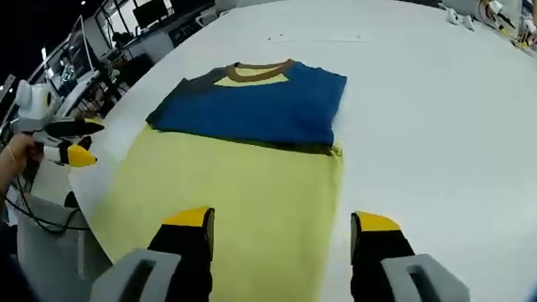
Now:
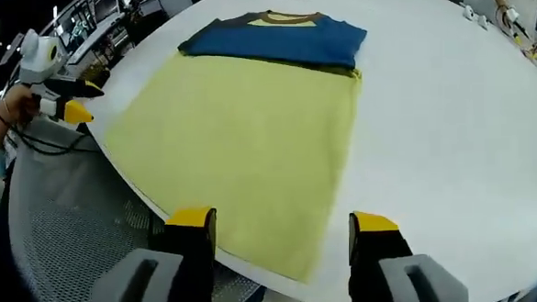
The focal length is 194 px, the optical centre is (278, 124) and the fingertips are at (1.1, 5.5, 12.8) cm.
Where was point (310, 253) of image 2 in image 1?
out of view
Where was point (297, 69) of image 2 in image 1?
[270, 150]
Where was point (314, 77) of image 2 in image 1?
[287, 162]
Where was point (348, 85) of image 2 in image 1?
[327, 170]
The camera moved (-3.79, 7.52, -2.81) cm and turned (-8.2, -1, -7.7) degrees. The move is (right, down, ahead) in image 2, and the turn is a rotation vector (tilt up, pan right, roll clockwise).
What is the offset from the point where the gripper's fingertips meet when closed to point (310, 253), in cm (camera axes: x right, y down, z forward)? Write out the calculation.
In image 1: out of view, so can't triangulate
Depth: about 12.8 cm
Right of the camera: about 2.6 cm
Down from the camera: about 10.3 cm
From the fingertips = (right, down, depth) - fingertips = (2.6, 10.3, 12.8) - (1.1, 5.5, 12.8) = (1.5, 4.8, 0.0) cm
Between the fingers? no
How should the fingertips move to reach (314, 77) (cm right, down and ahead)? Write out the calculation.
In image 1: (287, 162)
Lens distortion: small
With the camera's turn undone = (287, 162) rotated by (8.2, 1, 7.7) degrees = (287, 135)
Shift in y = 135 - 77 = 58 px
Pixels from centre = 135 - 124 = 11 px
Depth = (focal length * move down - pixels from centre * move ahead) / shift = (194 * 7.52 - 11 * (-2.81)) / 58 = (1458.88 - (-30.91)) / 58 = 1489.79 / 58 = 25.7 cm
Right of the camera: about 5.0 cm
Down from the camera: about -6.4 cm
From the fingertips = (right, down, depth) - fingertips = (5.0, -6.4, 25.7) - (1.1, 5.5, 12.8) = (3.9, -11.9, 12.9) cm
Between the fingers? no
